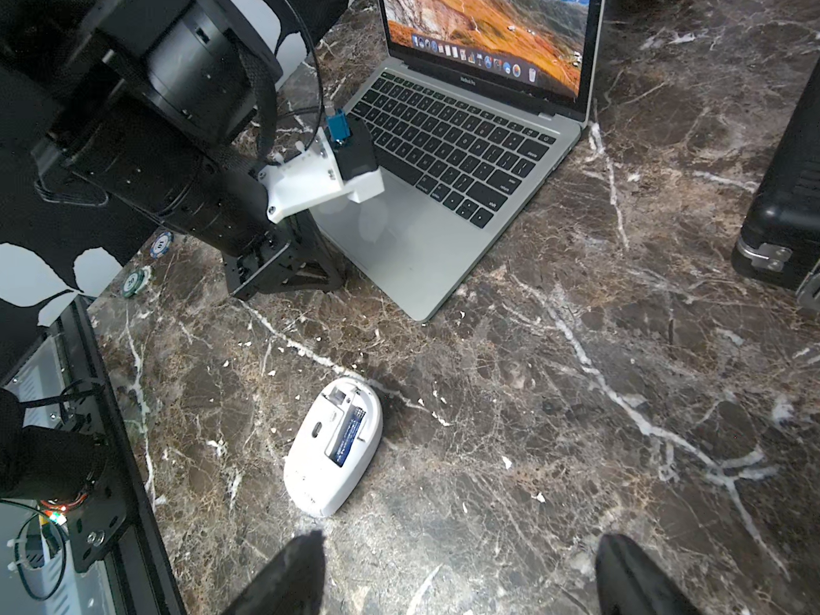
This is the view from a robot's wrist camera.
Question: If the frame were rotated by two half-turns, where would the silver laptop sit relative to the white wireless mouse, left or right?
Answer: right

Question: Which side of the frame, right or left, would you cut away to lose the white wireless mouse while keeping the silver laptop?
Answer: left

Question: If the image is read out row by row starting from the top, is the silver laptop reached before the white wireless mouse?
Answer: yes

